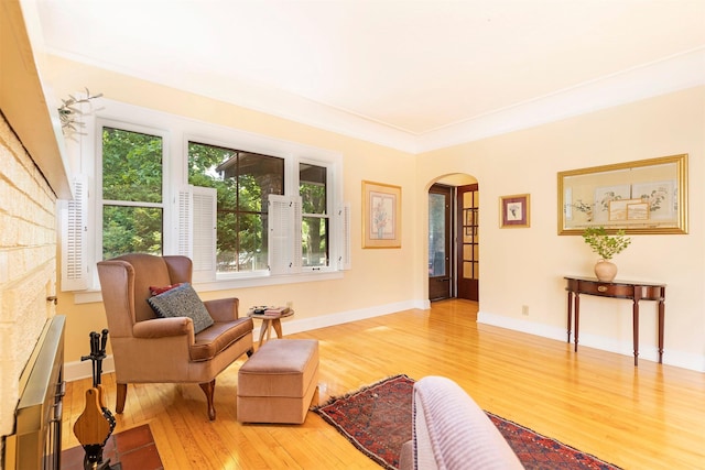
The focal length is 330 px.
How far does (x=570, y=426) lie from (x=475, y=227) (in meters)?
4.64

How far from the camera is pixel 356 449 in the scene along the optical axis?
73.3 inches

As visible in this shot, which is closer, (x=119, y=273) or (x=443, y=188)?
(x=119, y=273)

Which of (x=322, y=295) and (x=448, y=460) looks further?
(x=322, y=295)

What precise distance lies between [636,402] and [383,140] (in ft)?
13.4

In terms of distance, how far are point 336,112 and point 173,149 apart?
2.06 m

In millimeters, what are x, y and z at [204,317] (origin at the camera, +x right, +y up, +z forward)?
(-1162, -648, 2607)

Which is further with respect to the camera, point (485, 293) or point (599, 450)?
point (485, 293)

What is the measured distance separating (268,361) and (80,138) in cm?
241

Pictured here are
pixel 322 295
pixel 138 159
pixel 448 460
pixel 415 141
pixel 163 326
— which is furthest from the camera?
pixel 415 141

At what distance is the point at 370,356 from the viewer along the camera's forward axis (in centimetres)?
330

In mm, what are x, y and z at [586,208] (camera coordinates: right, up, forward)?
(2603, 294, 3697)

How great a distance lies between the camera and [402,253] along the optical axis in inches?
214

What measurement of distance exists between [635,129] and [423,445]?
13.8ft

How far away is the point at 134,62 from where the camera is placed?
2.95 meters

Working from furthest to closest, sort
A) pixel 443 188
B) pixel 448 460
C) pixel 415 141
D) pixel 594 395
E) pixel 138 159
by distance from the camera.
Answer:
pixel 443 188 > pixel 415 141 > pixel 138 159 > pixel 594 395 > pixel 448 460

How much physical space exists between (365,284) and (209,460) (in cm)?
329

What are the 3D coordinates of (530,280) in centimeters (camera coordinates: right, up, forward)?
(223, -57, 417)

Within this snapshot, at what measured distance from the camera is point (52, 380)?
894mm

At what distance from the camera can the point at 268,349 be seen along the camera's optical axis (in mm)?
2305

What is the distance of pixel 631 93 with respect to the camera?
11.1ft

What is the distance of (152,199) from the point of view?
315cm

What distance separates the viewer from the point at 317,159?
4348mm
